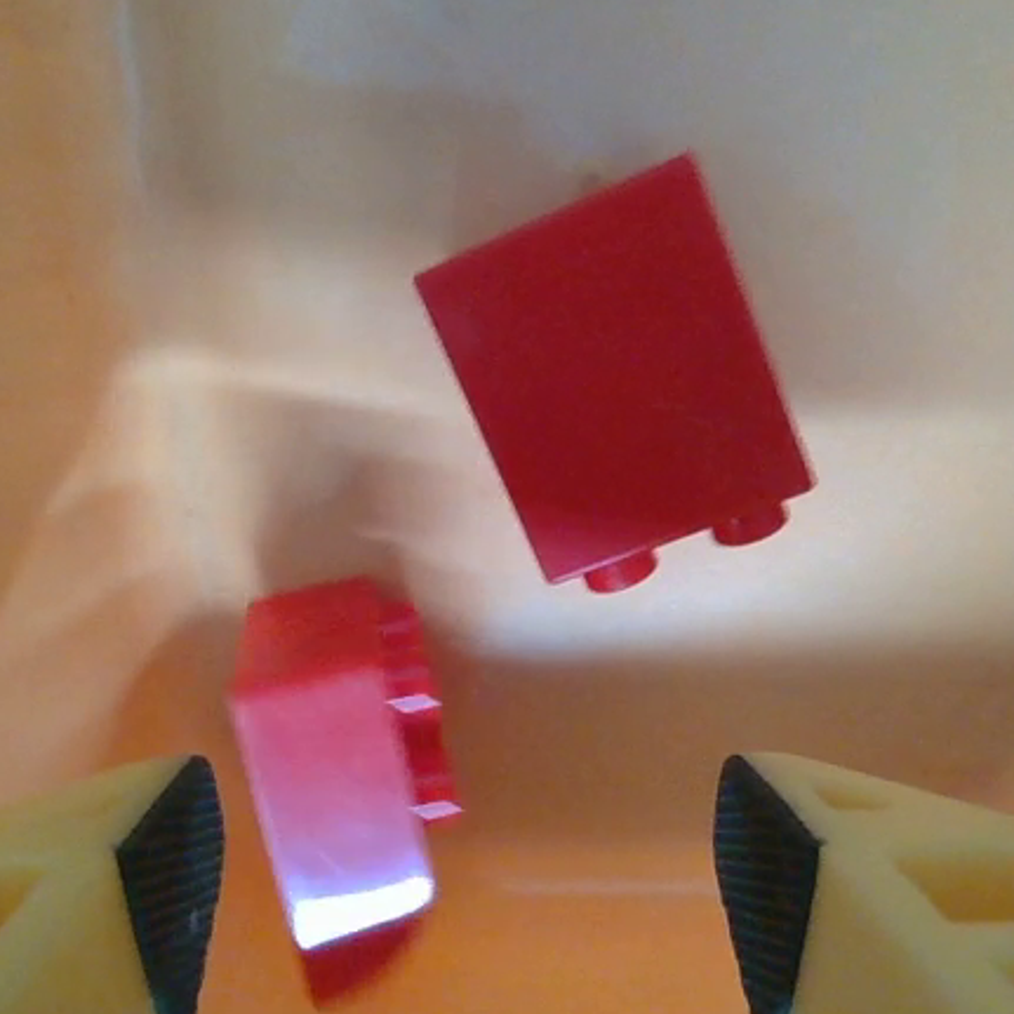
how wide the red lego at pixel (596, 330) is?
around 3.0 cm
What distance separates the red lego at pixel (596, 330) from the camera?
around 9.6 cm
